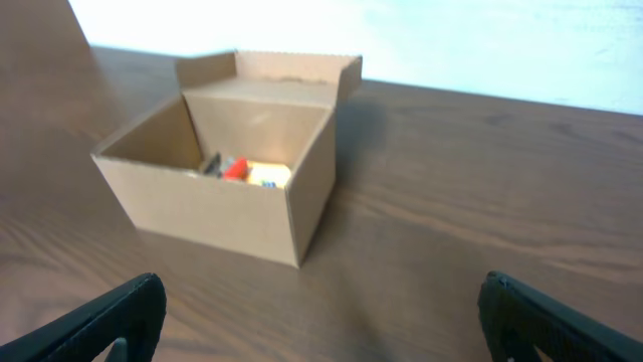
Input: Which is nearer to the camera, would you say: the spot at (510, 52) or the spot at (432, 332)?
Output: the spot at (432, 332)
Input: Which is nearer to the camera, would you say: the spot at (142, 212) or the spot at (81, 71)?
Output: the spot at (142, 212)
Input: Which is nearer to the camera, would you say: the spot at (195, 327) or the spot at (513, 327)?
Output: the spot at (513, 327)
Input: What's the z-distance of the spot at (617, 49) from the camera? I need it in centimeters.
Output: 45.8 cm
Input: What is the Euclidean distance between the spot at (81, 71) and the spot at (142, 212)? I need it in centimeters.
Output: 62.3 cm
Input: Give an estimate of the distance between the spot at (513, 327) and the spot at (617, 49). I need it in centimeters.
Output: 57.9 cm
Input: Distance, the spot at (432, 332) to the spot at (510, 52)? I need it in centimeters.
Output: 46.6 cm
